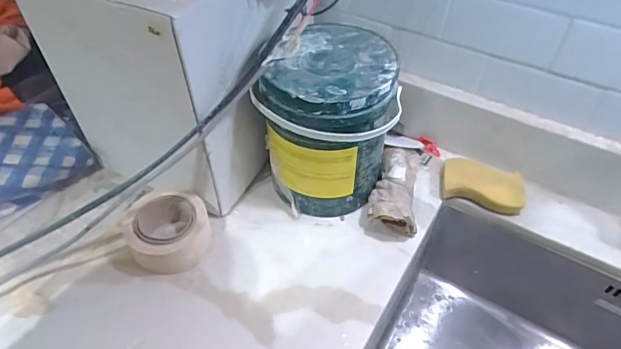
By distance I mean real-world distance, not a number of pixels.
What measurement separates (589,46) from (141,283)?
2.083ft

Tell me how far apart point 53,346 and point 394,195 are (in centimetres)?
45.5

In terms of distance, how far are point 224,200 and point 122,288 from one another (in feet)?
0.56

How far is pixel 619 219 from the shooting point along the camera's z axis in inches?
24.38

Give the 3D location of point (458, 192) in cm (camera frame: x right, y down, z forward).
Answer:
(22.1, 2.7, 64.0)

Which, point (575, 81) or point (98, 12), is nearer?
point (98, 12)

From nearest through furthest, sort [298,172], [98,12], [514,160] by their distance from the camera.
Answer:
[98,12] < [298,172] < [514,160]

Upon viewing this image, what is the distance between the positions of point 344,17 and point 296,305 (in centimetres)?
39.4

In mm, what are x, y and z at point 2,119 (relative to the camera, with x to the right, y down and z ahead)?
(-460, -82, 636)

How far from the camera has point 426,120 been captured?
0.69 meters

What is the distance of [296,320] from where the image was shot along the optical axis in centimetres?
51.4

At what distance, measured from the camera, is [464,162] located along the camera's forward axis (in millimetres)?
670

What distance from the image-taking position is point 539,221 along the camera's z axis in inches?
24.85

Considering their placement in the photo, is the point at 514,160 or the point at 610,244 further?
the point at 514,160

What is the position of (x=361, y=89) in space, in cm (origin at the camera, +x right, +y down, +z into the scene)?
(5.8, -9.7, 48.8)

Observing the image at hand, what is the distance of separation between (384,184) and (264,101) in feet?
0.72

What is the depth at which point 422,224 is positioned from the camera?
2.044 feet

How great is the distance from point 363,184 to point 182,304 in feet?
0.93

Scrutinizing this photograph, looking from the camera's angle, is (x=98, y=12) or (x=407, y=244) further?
(x=407, y=244)

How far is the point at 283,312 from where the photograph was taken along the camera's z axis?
520 millimetres

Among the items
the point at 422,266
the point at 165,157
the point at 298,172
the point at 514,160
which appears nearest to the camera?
the point at 165,157

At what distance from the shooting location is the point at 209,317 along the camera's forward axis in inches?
20.27

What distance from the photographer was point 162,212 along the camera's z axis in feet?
2.01
